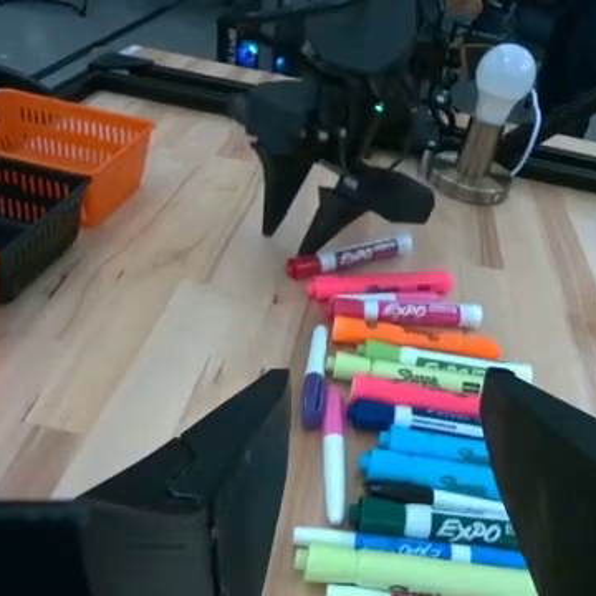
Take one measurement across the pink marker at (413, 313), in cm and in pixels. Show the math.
True span ≈ 11.6 cm
Edges: (333, 310), (482, 316)
Apparent span = sqrt((482 - 333)^2 + (316 - 310)^2) = 149 px
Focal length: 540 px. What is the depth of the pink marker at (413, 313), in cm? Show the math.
Depth = focal length * true span / apparent span = 540 * 11.6 / 149 = 42.0 cm
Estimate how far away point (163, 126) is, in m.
0.611
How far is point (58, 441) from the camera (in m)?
0.292
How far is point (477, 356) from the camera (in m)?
0.382
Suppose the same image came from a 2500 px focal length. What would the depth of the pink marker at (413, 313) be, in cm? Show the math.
Depth = focal length * true span / apparent span = 2500 * 11.6 / 149 = 194.6 cm
